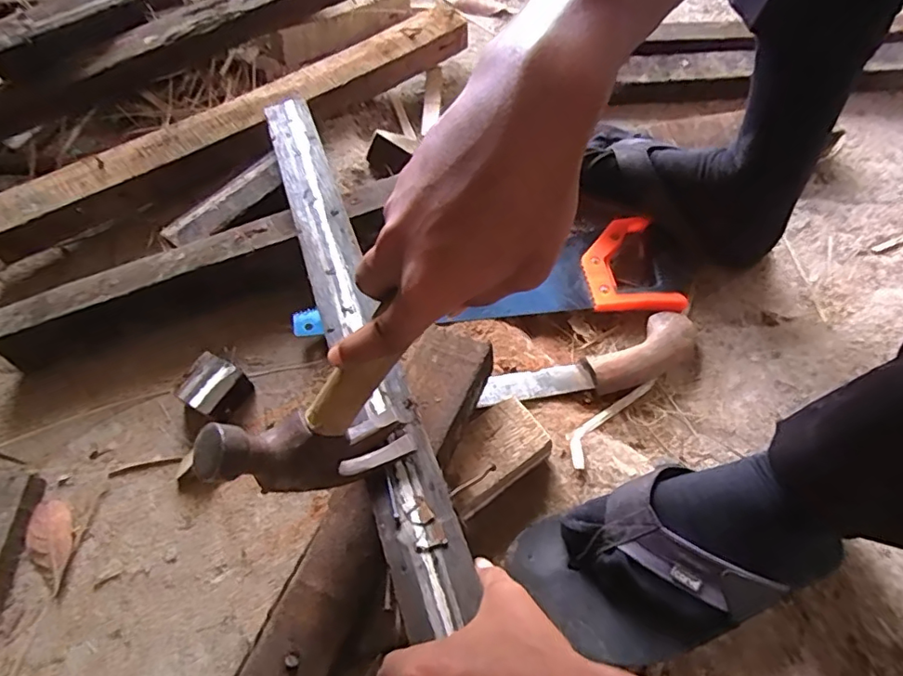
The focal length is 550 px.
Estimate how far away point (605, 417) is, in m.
0.50
